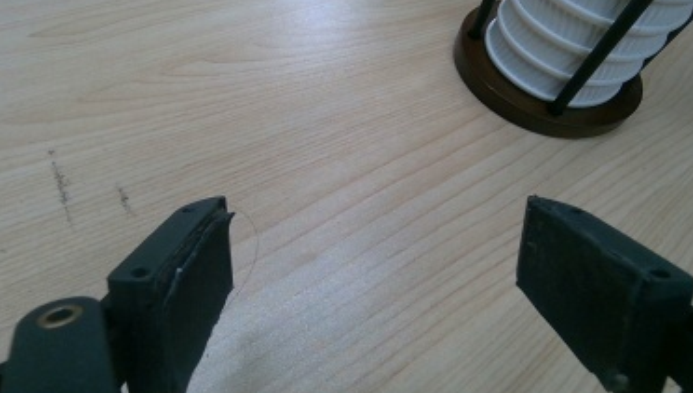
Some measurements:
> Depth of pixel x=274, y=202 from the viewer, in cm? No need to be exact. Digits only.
17
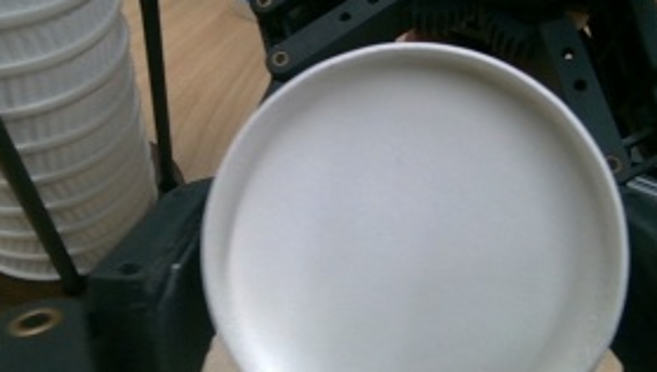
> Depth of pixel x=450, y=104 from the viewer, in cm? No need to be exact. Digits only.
7
